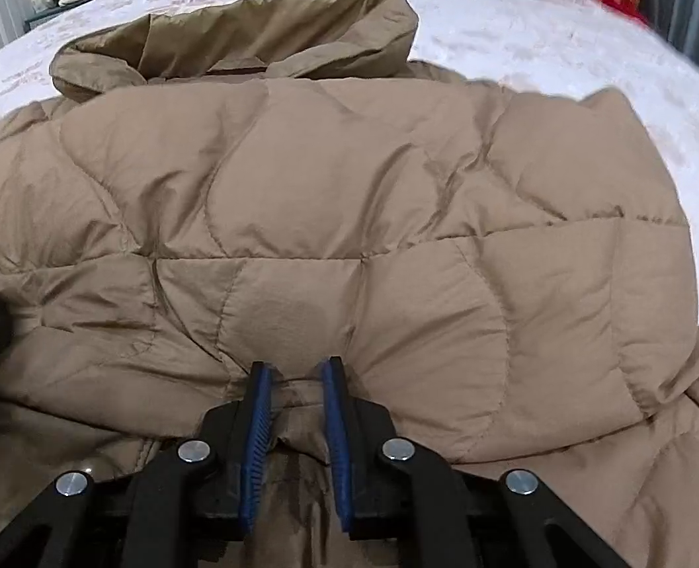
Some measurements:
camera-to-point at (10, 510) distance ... 7.7 centimetres.
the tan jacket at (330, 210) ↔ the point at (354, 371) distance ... 4.7 centimetres.
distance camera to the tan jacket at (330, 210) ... 11.8 centimetres.
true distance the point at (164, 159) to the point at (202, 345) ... 6.3 centimetres.
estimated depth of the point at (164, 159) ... 12.1 centimetres.
